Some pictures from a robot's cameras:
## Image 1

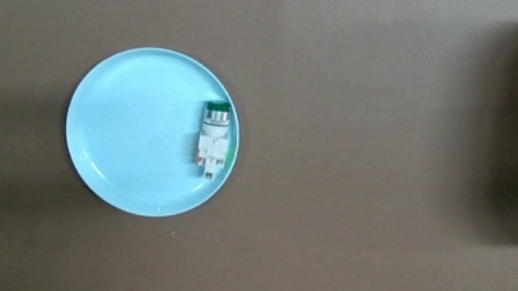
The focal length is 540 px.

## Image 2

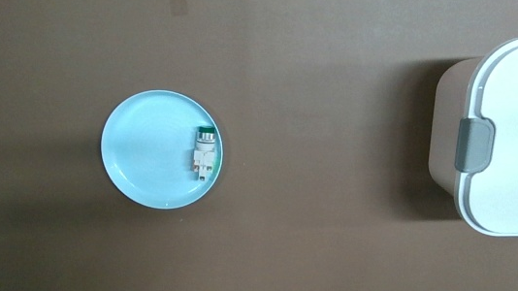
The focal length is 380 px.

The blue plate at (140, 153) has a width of 186 millimeters.
